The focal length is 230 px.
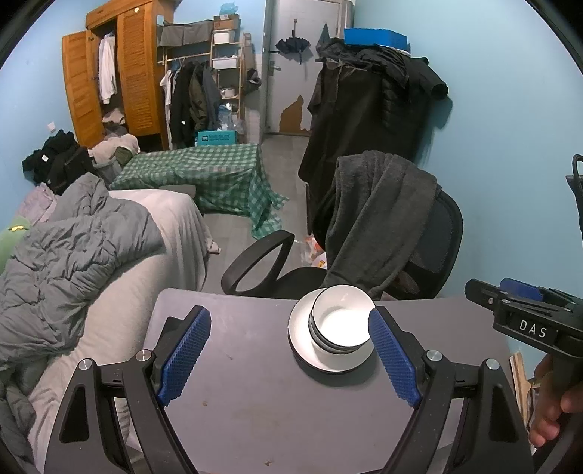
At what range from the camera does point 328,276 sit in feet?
2.392

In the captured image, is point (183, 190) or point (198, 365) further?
point (183, 190)

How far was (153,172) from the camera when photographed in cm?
132.7

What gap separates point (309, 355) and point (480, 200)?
2.353 ft

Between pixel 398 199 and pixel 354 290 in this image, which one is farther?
pixel 398 199

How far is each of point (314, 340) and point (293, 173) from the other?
6.114 feet

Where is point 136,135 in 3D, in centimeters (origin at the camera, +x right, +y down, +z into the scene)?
(-146.7, -98.9, 165.0)

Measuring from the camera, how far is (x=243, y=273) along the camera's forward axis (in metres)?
0.569

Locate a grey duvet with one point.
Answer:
(77,255)

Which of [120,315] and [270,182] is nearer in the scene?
[120,315]

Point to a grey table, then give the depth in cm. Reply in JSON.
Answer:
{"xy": [252, 397], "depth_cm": 31.3}

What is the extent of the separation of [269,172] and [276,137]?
2.862 feet

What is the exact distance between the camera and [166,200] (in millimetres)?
995

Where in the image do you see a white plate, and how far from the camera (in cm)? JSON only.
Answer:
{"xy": [303, 343], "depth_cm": 34.7}

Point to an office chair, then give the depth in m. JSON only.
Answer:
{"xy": [440, 239], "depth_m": 0.500}

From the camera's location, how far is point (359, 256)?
2.131ft

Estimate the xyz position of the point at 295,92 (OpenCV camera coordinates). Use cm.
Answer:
(5.5, -166.3, 225.0)

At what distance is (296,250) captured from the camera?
1.418m

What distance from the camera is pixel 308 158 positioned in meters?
1.174

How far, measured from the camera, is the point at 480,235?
56.9 centimetres

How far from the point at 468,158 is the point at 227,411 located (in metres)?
0.983
